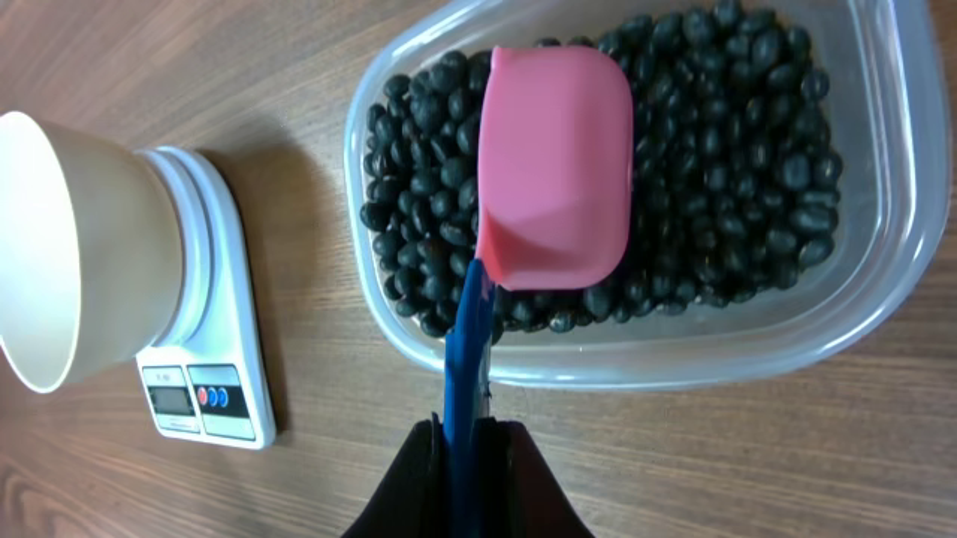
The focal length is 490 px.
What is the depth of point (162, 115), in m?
0.386
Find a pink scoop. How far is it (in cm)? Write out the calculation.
Location: (554, 165)
Edge pixels: (553, 291), (557, 47)
Size in pixels = √((557 − 553)² + (291 − 47)²) = 244 px
Real size ≈ 6.3 cm
Distance = focal length × real size / size in pixels = 490 × 6.3 / 244 = 12.7 cm
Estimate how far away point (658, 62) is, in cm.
15.2
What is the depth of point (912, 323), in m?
0.152
